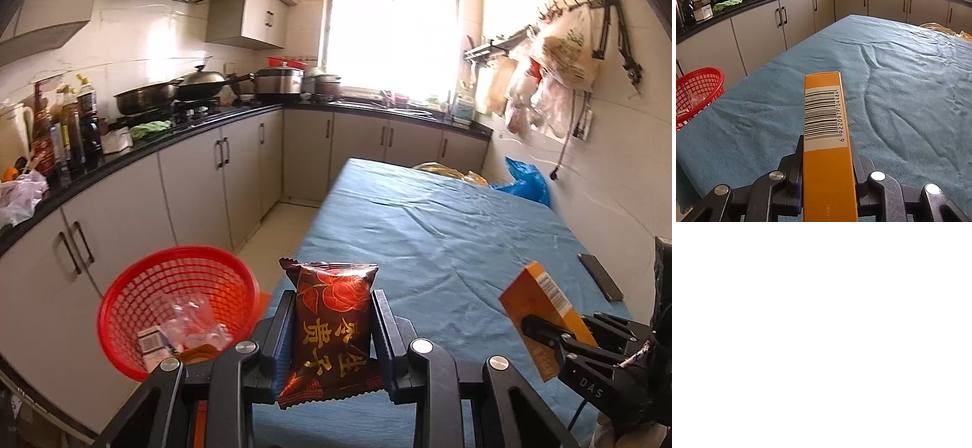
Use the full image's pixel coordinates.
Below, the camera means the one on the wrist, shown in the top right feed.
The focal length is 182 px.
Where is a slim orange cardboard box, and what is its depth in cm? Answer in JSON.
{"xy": [827, 156], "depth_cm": 8.2}
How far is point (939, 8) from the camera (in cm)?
116.5
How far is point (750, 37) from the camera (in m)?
0.980
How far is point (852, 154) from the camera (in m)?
0.092
